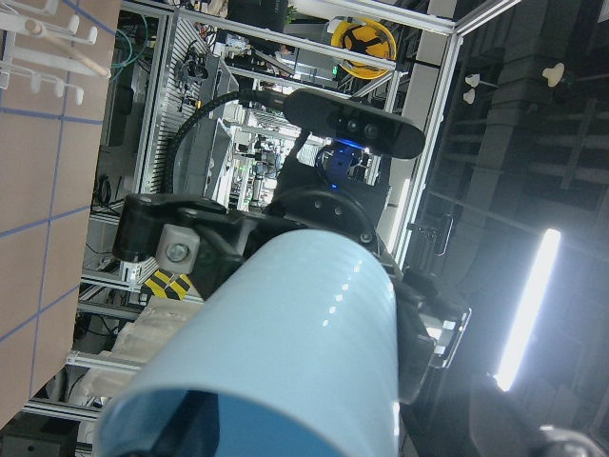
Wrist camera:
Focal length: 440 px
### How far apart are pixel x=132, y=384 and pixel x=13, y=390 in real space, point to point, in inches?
47.8 in

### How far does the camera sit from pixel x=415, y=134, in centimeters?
25.8 cm

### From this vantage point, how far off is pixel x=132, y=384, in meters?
0.091 m

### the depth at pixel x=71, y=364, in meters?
1.357 m

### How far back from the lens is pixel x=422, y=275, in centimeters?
23.2 cm

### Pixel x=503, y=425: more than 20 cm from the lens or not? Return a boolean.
false

